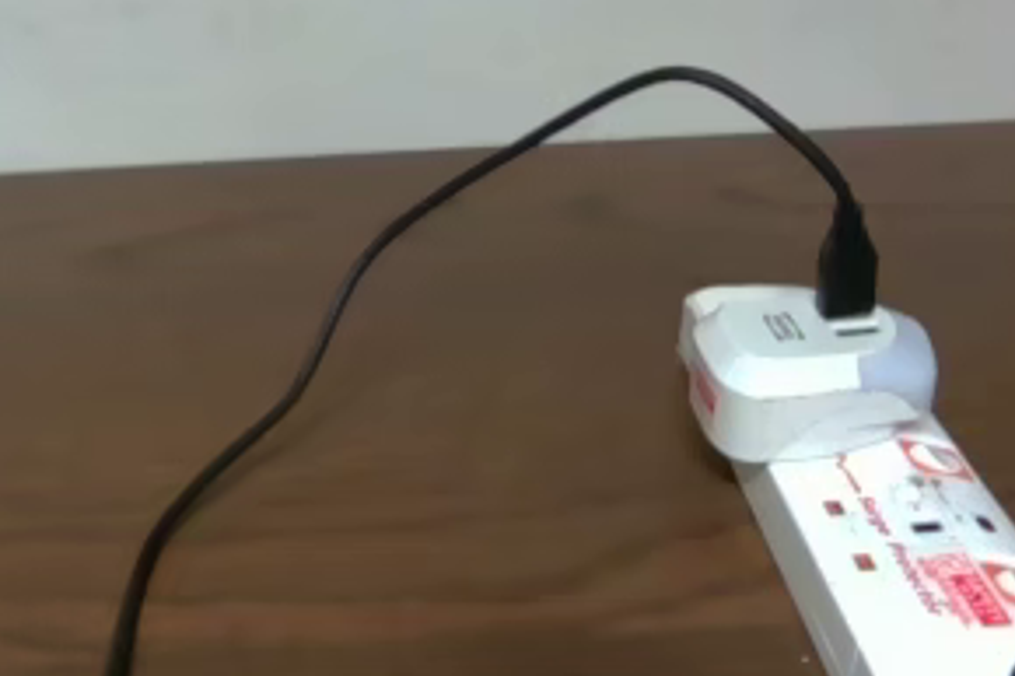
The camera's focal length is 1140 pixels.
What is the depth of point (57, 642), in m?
0.329
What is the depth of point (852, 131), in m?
0.619
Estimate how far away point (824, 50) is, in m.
0.609
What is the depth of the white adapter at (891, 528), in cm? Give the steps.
True span ≈ 6.4 cm
Endpoints: (789, 579), (981, 485)
Span in the image = √((981 − 789)² + (579 − 485)²) = 214 px
Depth = focal length × true span / span in the image = 1140 × 6.4 / 214 = 34.1 cm
